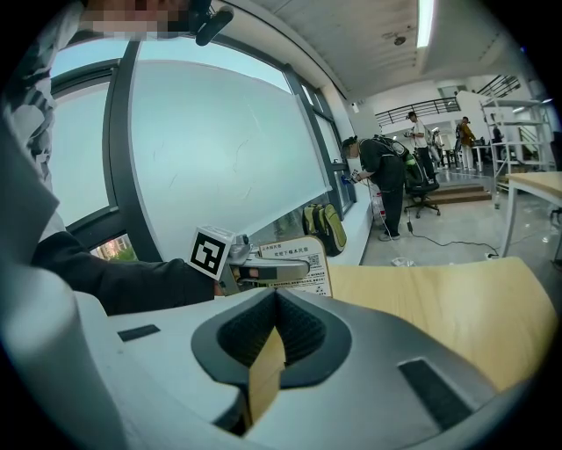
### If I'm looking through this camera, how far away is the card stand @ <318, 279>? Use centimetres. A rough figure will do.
Approximately 22 cm

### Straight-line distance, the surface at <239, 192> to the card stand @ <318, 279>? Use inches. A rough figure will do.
Approximately 25 in

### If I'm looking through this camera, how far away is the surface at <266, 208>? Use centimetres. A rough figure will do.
Approximately 84 cm

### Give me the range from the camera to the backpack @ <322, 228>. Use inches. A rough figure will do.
Approximately 35 in

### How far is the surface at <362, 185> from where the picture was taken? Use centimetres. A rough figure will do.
Approximately 197 cm

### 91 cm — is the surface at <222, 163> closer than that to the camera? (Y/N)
Y

